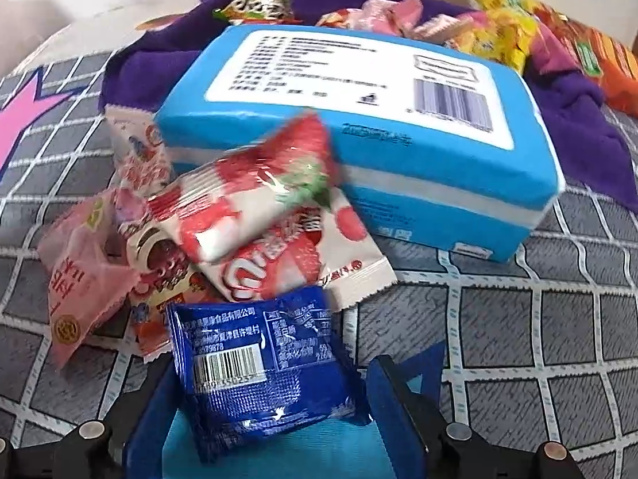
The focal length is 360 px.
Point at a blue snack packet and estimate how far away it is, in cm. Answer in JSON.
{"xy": [267, 367], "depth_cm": 10.3}
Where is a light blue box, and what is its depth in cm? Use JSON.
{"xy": [443, 149], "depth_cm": 10.1}
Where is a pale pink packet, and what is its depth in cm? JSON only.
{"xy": [89, 284], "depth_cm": 11.9}
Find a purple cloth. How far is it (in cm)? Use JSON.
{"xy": [143, 72], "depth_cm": 19.3}
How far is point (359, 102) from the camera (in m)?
0.11
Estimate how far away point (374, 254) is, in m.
0.12
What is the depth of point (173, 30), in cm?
21.6
